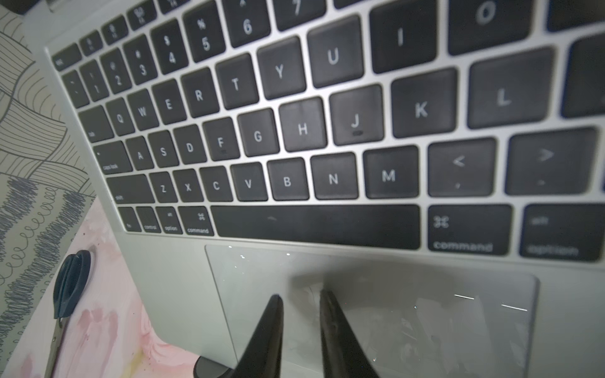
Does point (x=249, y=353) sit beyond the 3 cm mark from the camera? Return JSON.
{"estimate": true}
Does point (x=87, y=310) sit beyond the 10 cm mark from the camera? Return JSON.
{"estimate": true}
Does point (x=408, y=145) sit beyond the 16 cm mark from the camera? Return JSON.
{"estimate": false}
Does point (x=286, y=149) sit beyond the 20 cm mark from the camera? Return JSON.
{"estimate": false}
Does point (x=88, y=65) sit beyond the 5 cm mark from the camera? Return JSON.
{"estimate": true}
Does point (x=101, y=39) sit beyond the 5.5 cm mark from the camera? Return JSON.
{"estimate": true}
